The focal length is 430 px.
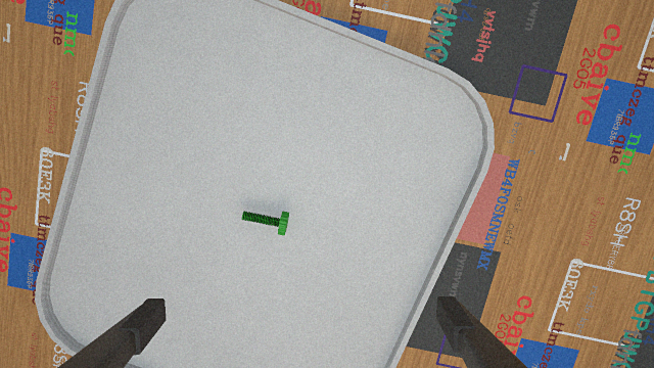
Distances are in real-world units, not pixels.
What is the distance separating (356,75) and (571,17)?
0.410ft

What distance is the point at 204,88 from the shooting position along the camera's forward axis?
0.825ft

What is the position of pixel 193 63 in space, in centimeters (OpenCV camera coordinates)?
(-7.7, -7.0, 24.9)

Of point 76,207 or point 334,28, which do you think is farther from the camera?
point 76,207

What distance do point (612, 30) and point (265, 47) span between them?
19.7 centimetres

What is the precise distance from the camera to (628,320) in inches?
10.85

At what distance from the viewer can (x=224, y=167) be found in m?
0.260

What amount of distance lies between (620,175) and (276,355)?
0.796 ft

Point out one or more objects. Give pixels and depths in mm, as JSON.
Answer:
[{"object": "tray", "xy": [265, 145], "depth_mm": 257}, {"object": "bolt", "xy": [269, 220], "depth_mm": 256}]

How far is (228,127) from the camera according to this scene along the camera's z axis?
0.838 ft

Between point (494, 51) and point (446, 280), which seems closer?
point (494, 51)

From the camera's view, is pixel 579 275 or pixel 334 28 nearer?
pixel 334 28

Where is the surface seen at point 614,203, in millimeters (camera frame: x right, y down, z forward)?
(175, 12, 261)

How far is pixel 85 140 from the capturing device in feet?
0.839

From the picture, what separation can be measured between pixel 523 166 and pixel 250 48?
17.6 cm

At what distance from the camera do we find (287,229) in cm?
26.7

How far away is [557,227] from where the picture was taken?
26.5 cm

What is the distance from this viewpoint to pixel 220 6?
24.2 cm
